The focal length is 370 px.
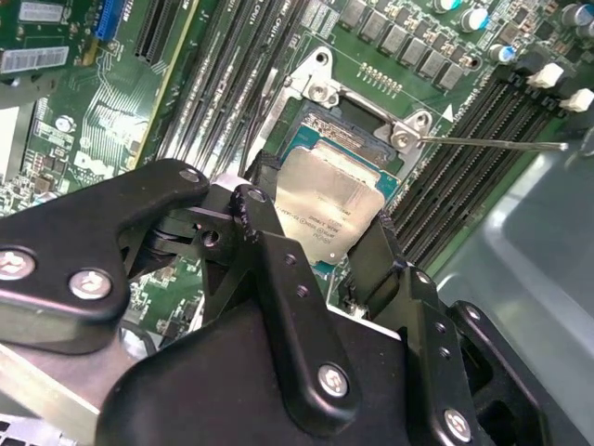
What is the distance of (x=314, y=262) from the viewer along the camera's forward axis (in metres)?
0.161

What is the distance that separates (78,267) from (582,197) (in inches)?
7.59

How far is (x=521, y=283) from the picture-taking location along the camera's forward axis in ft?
0.551

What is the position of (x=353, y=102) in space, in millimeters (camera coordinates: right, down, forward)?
(27, -55, 172)

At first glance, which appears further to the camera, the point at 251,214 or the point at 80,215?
the point at 251,214

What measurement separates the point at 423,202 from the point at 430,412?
14.3 cm

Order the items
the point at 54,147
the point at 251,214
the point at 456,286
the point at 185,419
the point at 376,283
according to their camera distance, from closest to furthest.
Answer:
the point at 185,419, the point at 251,214, the point at 376,283, the point at 54,147, the point at 456,286

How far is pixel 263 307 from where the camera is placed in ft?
0.260

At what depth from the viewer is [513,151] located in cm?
18.4

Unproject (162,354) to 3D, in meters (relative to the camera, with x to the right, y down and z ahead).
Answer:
(-0.022, 0.022, 0.061)

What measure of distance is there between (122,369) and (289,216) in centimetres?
9.3

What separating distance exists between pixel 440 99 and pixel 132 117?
0.148 metres

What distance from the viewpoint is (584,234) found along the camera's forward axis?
0.153 metres

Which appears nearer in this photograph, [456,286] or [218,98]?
[218,98]

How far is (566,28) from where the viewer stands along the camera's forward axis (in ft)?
0.532

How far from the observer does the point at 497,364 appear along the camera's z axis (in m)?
0.100

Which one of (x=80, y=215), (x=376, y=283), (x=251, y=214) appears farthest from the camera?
(x=376, y=283)

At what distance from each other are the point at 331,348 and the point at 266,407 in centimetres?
1.6

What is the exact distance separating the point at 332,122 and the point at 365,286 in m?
0.080

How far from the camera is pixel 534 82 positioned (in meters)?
0.159

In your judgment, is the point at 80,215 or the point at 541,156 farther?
the point at 541,156

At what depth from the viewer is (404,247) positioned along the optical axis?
0.209 meters

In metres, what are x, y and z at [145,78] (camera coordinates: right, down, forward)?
(-0.069, -0.065, 0.168)
